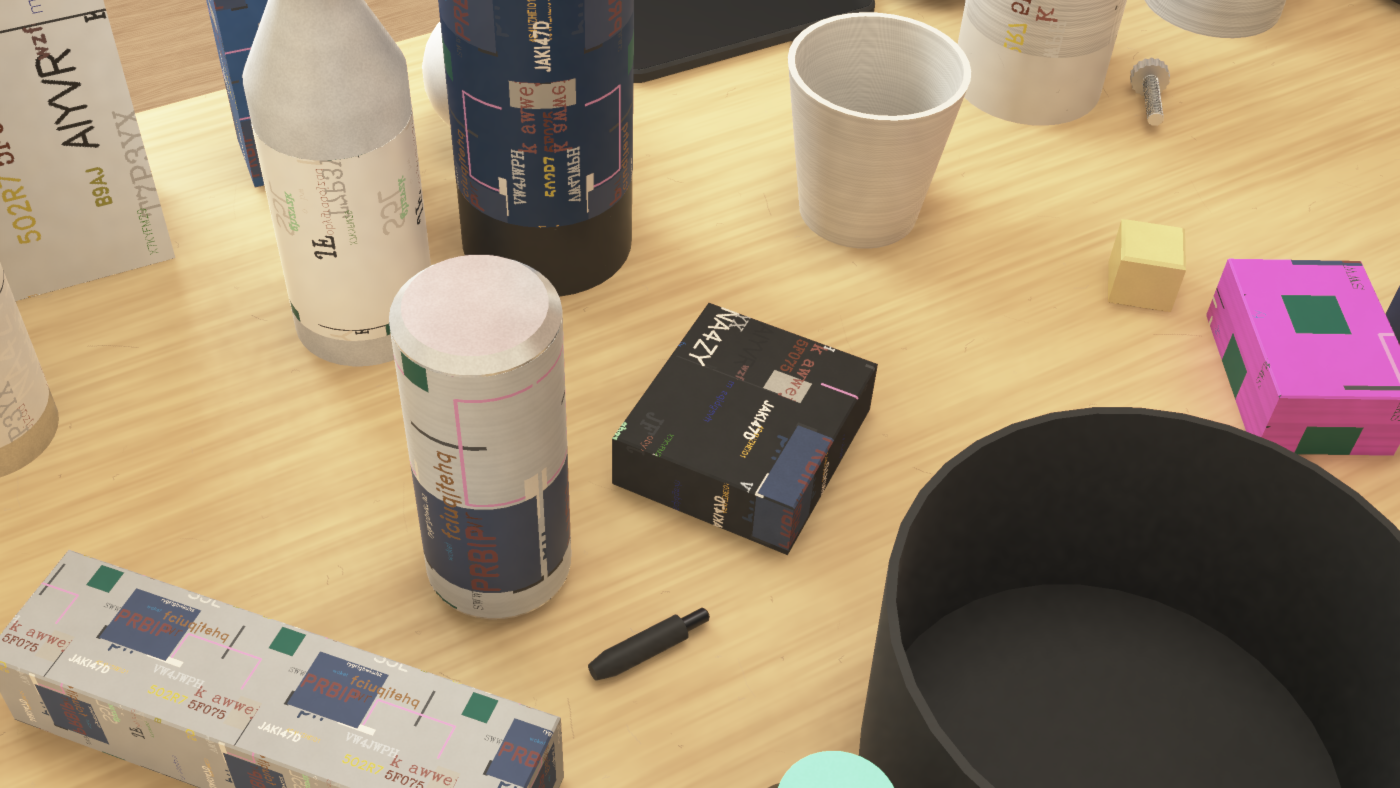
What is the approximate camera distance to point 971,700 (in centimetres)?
53.7

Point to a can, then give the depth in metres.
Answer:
[486,431], 0.479 metres

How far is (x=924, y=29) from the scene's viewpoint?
2.236ft

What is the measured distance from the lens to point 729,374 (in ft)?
1.985

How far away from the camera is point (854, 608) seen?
1.858 feet

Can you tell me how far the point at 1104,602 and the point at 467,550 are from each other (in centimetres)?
23.2

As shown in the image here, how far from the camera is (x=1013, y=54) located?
0.744 m

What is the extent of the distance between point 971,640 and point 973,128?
0.307m

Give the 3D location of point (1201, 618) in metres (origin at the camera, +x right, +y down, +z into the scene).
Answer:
(0.182, 0.081, 0.562)

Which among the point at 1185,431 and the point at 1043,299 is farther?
the point at 1043,299

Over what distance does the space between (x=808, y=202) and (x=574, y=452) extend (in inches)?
6.68

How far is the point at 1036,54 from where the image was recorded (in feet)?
2.427

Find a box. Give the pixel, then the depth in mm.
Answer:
(1309,355), 616 mm

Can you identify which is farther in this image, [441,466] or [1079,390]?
[1079,390]

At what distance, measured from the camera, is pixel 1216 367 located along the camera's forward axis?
0.658m

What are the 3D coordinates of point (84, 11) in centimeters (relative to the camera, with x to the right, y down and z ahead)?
(-23.2, -14.4, 58.3)

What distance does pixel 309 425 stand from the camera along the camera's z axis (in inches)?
24.27

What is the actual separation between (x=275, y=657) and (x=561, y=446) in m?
0.114
